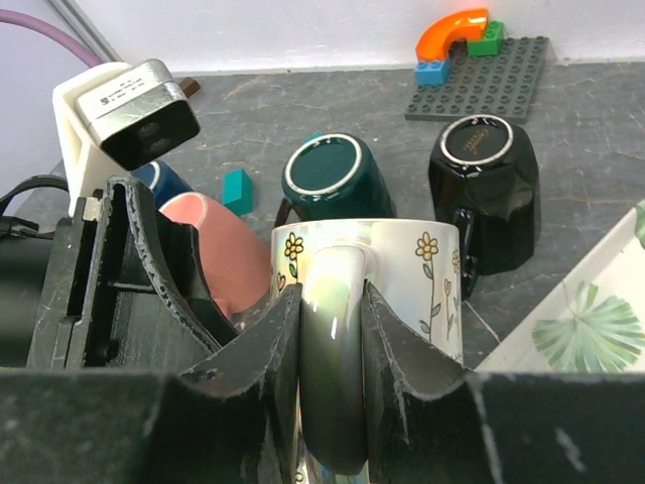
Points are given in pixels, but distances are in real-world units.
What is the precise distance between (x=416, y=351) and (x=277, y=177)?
1.461 ft

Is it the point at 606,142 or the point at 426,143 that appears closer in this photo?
the point at 606,142

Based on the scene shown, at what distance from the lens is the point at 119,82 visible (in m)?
0.188

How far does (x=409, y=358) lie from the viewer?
8.3 cm

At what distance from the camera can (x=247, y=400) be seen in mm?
61

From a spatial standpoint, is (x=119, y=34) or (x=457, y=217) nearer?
(x=457, y=217)

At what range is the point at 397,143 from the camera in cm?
47.5

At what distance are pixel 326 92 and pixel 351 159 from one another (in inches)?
9.98

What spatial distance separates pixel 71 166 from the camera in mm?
176

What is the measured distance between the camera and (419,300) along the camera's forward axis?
0.166 m

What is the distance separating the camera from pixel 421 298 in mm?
167

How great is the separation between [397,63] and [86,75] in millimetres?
456

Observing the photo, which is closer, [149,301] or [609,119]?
[149,301]

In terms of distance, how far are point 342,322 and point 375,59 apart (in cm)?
53.5

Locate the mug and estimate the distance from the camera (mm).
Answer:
(415, 267), 166 mm

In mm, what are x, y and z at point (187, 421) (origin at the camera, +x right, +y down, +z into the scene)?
(-14, 19, 46)

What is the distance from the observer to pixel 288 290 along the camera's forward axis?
5.26 inches

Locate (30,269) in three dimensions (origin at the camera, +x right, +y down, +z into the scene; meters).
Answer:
(-0.115, 0.011, 0.174)
